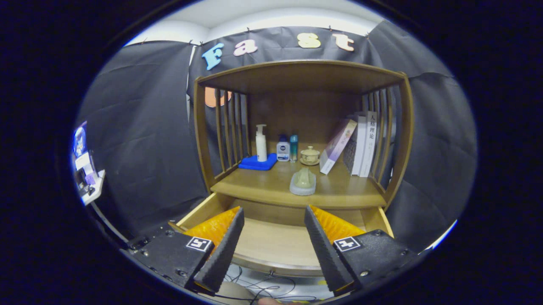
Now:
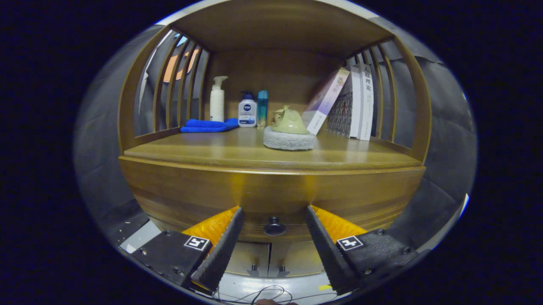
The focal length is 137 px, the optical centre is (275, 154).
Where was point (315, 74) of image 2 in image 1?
[335, 113]
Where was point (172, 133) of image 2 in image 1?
[233, 169]
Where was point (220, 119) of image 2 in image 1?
[264, 158]
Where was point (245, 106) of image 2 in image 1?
[281, 147]
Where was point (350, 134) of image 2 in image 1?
[352, 173]
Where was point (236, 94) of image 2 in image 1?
[274, 136]
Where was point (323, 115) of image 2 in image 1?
[332, 161]
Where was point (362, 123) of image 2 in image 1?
[362, 165]
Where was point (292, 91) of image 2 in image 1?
[316, 133]
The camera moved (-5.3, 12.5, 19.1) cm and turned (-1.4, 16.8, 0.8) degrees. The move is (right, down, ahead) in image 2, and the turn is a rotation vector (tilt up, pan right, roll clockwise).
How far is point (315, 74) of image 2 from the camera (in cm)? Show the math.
Match in image 1: (335, 113)
Lens distortion: too large to triangulate
Depth ~ 39.9 cm
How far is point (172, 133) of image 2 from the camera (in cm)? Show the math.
Match in image 1: (233, 169)
Lens distortion: too large to triangulate
Depth ~ 26.8 cm
